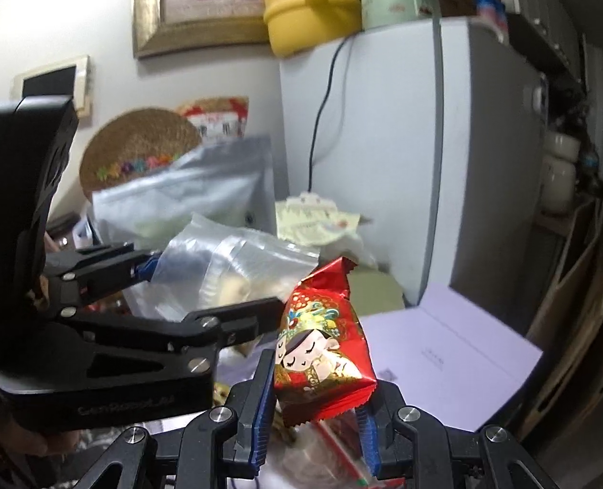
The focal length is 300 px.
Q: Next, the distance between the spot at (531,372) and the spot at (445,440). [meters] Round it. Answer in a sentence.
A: Measured point to point, the spot at (531,372) and the spot at (445,440) are 0.37 m apart.
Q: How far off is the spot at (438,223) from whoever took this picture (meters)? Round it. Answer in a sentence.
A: From the look of it, the spot at (438,223) is 0.41 m from the camera.
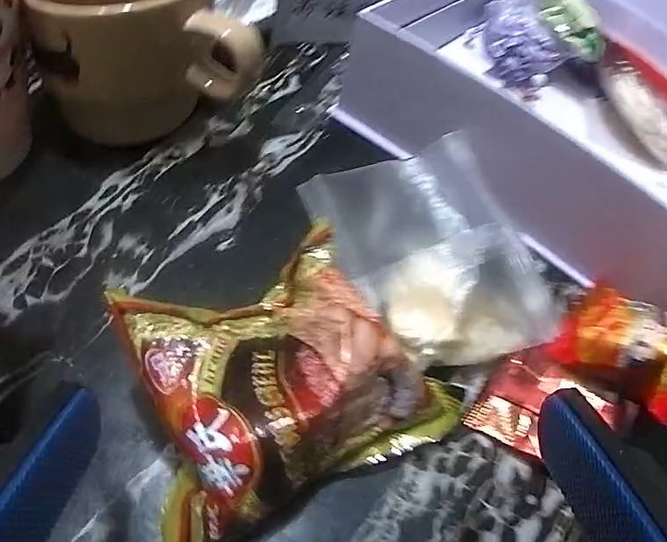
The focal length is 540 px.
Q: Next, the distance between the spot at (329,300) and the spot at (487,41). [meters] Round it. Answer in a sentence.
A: Measured point to point, the spot at (329,300) and the spot at (487,41) are 0.24 m apart.
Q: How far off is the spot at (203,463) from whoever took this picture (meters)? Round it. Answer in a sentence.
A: From the look of it, the spot at (203,463) is 0.12 m from the camera.
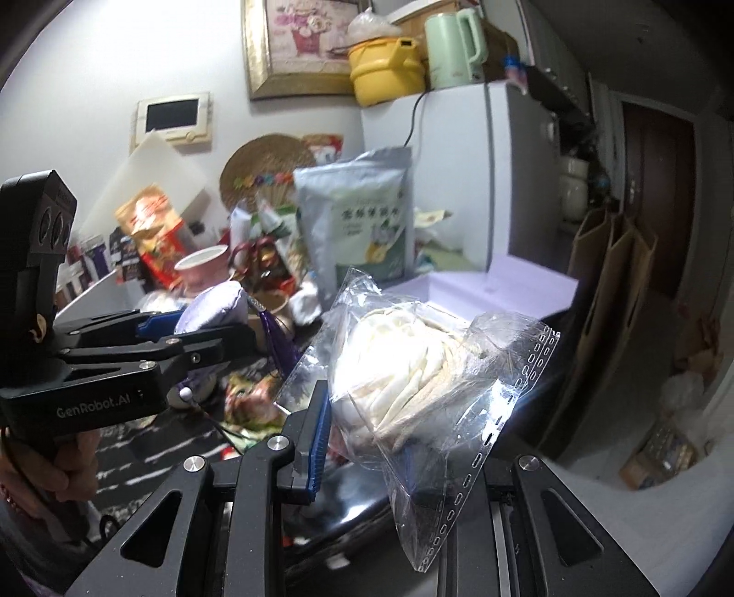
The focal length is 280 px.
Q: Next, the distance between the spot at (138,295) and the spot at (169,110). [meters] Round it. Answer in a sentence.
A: Measured point to point, the spot at (138,295) and the spot at (169,110) are 0.51 m apart.
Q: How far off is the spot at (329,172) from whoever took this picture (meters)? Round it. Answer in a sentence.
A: From the look of it, the spot at (329,172) is 0.39 m from the camera.
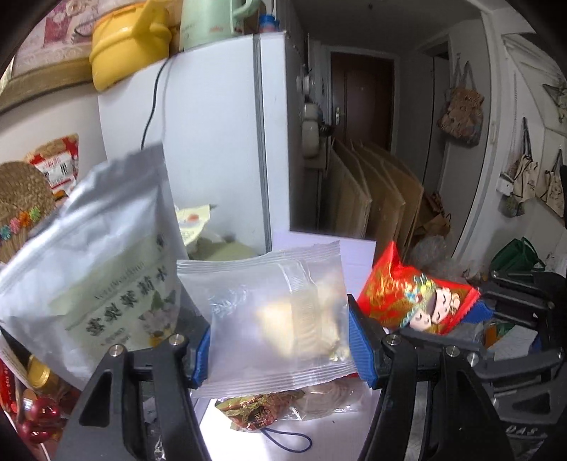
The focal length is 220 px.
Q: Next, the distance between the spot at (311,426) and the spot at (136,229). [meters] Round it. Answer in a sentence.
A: Measured point to point, the spot at (311,426) and the spot at (136,229) are 0.29 m apart.
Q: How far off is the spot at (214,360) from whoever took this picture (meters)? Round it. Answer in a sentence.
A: From the look of it, the spot at (214,360) is 0.07 m from the camera.
